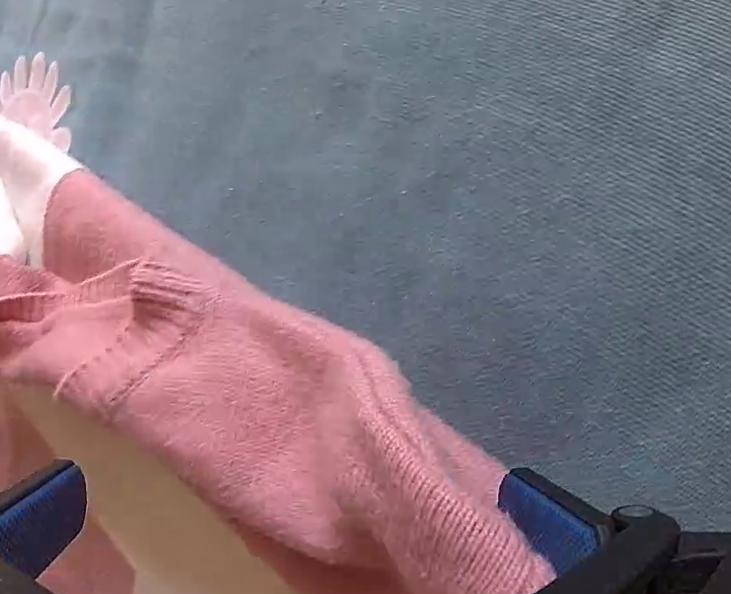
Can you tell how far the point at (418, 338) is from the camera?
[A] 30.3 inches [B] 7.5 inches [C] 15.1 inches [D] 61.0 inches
B
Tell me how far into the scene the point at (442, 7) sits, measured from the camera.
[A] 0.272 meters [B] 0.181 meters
B
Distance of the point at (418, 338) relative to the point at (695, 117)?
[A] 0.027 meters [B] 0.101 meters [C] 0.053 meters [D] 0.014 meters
B
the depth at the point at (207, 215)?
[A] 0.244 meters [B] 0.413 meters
A
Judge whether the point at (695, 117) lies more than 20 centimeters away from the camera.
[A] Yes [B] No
B
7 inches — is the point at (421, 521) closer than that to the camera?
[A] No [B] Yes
B
